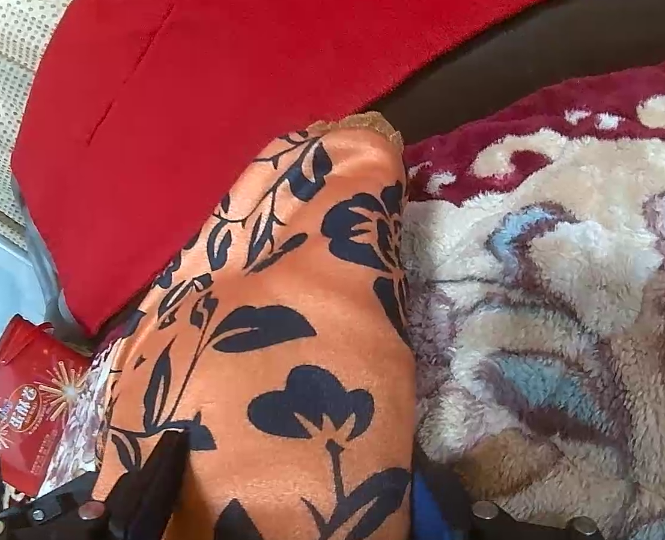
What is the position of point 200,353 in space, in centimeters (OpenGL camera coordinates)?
(-4.5, -2.8, -11.8)

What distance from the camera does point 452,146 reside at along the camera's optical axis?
21.5 cm

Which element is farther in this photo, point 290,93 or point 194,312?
point 290,93

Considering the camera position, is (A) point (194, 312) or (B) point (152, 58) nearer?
(A) point (194, 312)

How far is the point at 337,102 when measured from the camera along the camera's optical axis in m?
0.26

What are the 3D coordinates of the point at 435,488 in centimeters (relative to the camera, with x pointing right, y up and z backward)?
(2.8, -5.3, -7.9)

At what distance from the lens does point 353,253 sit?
4.87 inches

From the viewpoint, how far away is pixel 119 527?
0.06 meters

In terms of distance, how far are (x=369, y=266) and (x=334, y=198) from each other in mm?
36

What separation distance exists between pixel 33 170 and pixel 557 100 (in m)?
0.85

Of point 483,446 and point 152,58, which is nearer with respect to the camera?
point 483,446

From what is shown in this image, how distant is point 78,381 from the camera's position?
0.54 meters

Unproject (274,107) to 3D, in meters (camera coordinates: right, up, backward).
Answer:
(-0.044, 0.139, -0.290)

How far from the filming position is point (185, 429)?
10.0cm

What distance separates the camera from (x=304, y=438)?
0.09 meters

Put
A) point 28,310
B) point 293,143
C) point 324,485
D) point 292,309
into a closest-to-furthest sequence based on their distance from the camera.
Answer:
point 324,485 → point 292,309 → point 293,143 → point 28,310

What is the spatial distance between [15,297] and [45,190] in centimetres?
73.3

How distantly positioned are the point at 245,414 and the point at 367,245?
0.222 feet

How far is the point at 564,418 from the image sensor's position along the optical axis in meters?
0.09

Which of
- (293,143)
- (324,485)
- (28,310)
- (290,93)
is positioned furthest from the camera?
(28,310)

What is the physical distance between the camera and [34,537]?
0.05 meters

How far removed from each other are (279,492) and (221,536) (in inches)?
0.79

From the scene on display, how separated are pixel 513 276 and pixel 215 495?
0.13 m
